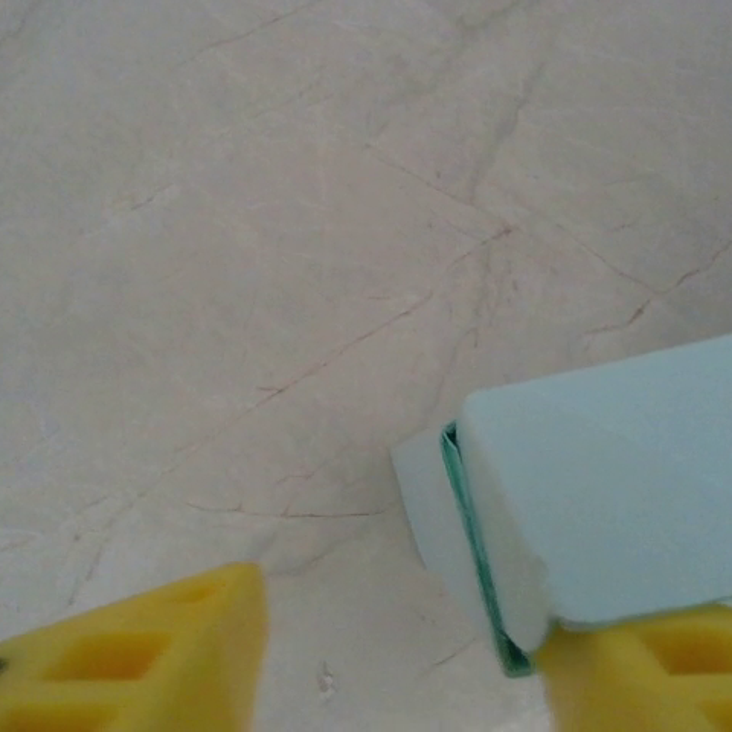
Prompt: The gripper must shift which way to line up with the paper box seen at (696, 473), left or right?
Response: Right.

Prompt: What distance is the paper box seen at (696, 473) from the camera at, in inches?
Response: 3 inches.

